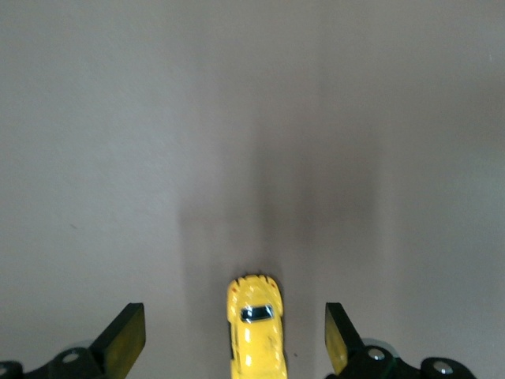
<question>how much do we shift the wrist sideways to center the fingers on the car
(Unit: millimeters)</question>
<answer>right: 12 mm</answer>
<question>Forward distance along the gripper's axis, fingertips to the car? (Unit: millimeters)</question>
<answer>56 mm</answer>
<question>Homework: in the wrist camera image, how far above or below the gripper axis is the car? (Unit: millimeters)</question>
<answer>down: 42 mm</answer>
